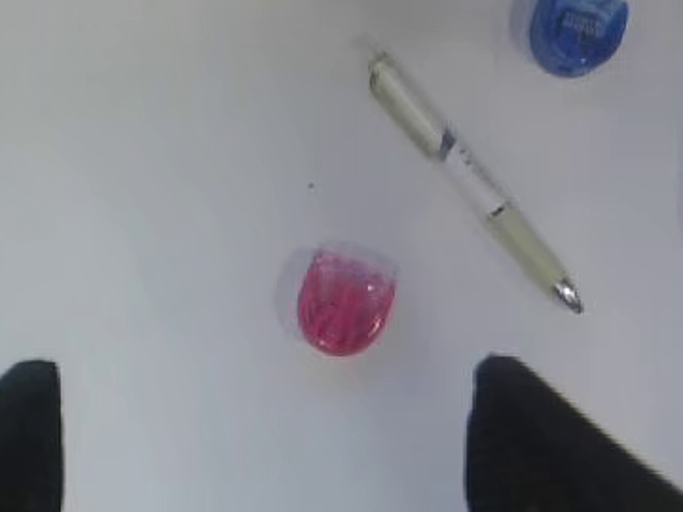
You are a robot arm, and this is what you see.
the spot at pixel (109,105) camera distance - 400 millimeters
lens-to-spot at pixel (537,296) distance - 415 millimeters
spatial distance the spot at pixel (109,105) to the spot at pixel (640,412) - 262 millimeters
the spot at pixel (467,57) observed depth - 420 millimeters
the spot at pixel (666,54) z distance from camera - 430 millimeters
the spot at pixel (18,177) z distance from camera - 393 millimeters
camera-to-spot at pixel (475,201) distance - 411 millimeters
